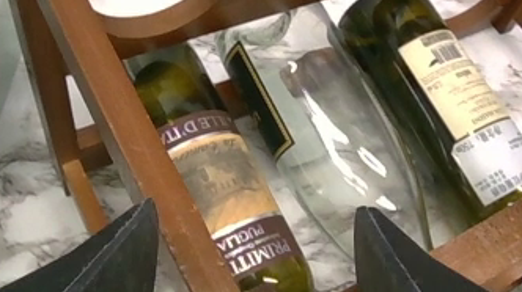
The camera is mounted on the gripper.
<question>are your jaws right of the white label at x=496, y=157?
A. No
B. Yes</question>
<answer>A</answer>
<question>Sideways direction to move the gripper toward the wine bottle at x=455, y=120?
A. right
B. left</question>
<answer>A</answer>
